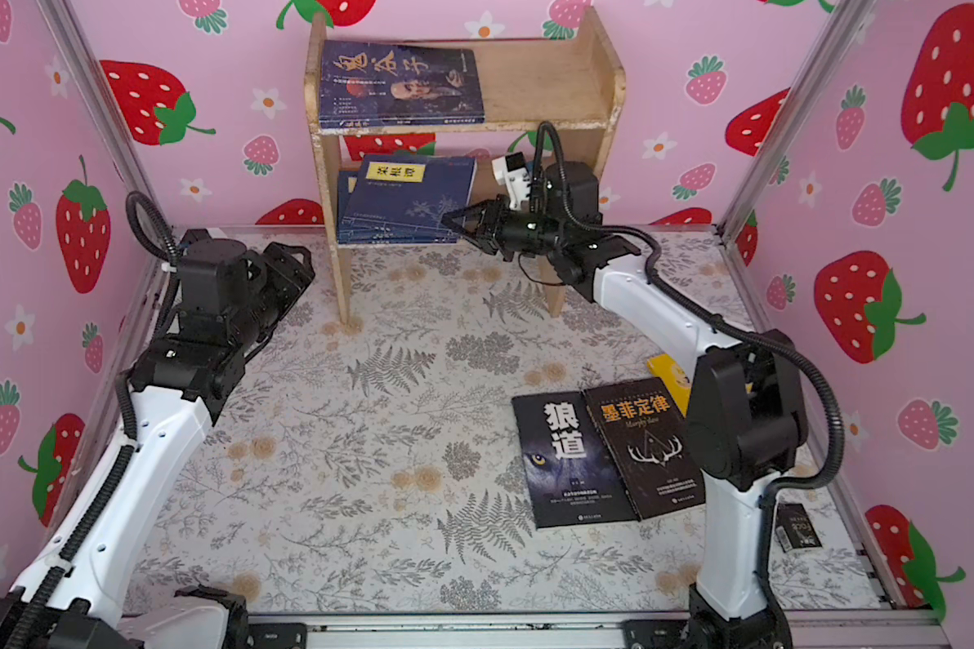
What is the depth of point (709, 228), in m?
1.274
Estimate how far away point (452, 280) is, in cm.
116.6
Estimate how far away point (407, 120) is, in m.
0.753
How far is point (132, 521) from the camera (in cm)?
44.6
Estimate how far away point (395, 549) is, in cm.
84.3
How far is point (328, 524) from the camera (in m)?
0.868
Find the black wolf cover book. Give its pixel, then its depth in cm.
(572, 480), 88.6 cm
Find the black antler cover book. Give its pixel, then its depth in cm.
(635, 420), 94.6 cm
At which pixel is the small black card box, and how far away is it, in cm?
(802, 535), 83.4 cm
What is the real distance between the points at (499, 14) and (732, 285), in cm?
68.2
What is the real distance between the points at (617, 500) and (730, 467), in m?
0.363
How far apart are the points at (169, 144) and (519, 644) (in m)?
1.008
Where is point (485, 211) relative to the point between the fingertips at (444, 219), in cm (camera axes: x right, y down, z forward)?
5.5, -0.5, -4.6
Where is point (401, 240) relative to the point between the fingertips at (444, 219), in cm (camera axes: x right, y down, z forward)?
-6.5, 2.8, 3.9
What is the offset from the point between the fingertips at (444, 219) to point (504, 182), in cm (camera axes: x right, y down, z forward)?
8.3, -4.9, -3.3
